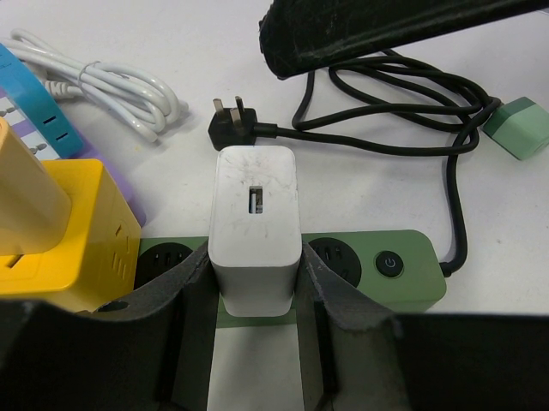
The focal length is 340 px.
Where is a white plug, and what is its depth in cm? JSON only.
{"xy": [254, 246], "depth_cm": 11.1}
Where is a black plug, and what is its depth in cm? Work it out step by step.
Location: (232, 126)
Edge pixels: (209, 125), (256, 121)
Span in pixels = √((256 - 209)² + (125 - 121)²) = 47 px
Actual span ≈ 3.7 cm
Distance = focal length · actual span / span in pixels = 340 · 3.7 / 47 = 26.8 cm
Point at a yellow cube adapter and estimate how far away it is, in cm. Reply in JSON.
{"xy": [87, 271], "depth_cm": 12.3}
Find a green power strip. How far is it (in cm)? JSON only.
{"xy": [413, 291], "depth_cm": 18.4}
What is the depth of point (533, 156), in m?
0.29
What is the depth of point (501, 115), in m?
0.28
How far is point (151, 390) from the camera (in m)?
0.07
